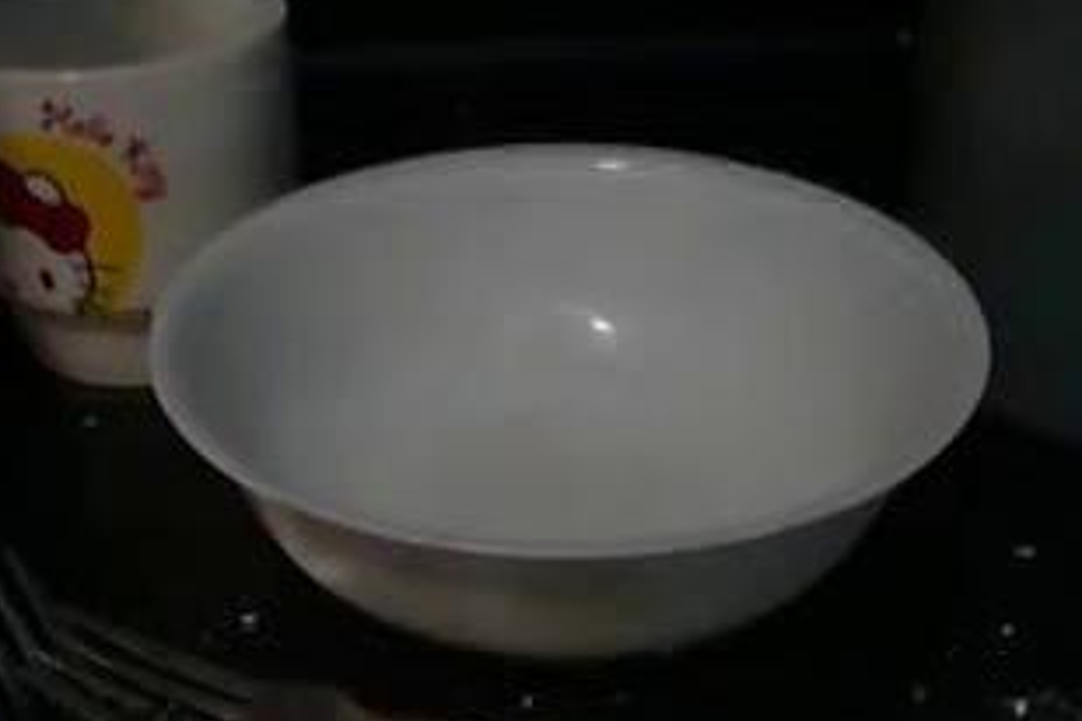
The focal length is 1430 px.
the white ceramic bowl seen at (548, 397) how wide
about 14.1 centimetres
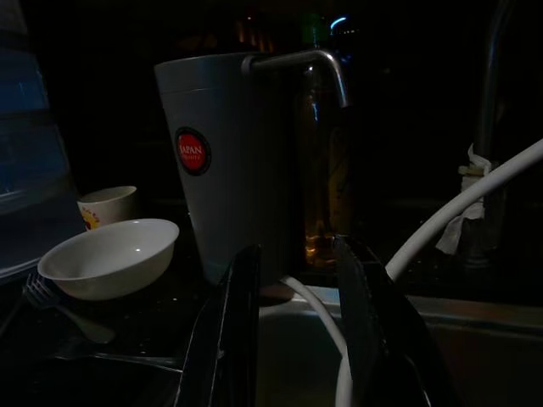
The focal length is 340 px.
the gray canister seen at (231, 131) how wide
about 12.1 centimetres
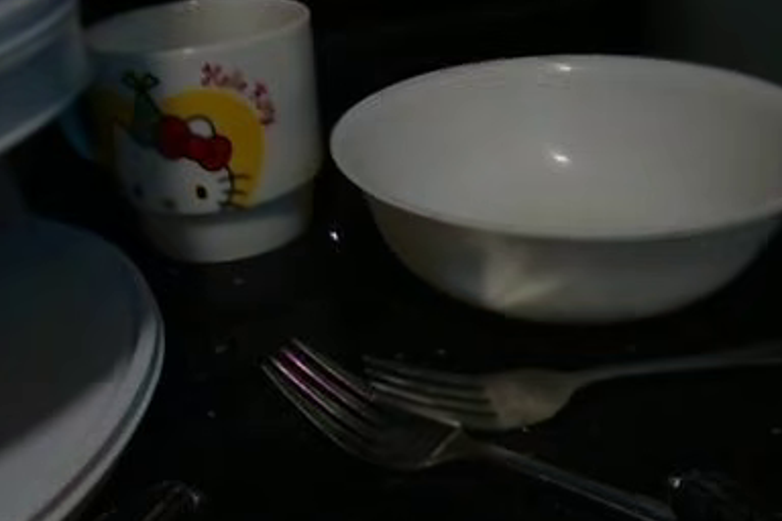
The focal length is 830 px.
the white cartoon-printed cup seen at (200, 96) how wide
about 8.0 centimetres
